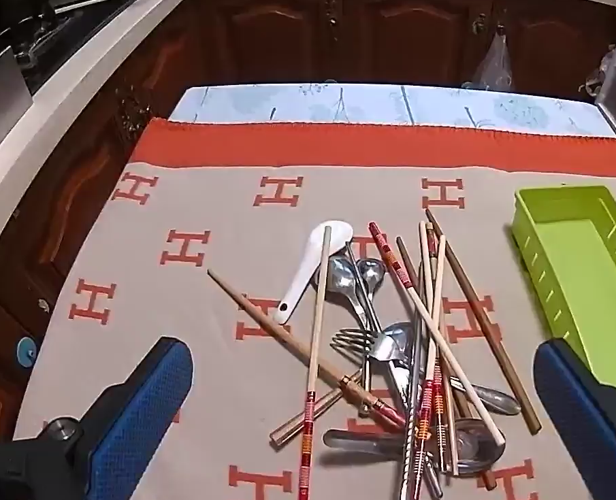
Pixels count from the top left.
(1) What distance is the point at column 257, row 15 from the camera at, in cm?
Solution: 89.0
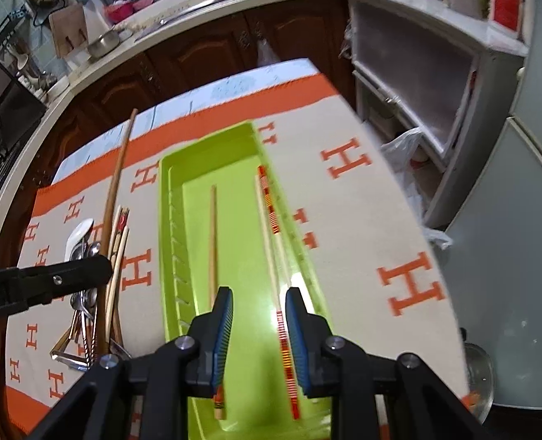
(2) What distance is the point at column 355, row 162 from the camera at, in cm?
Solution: 26.0
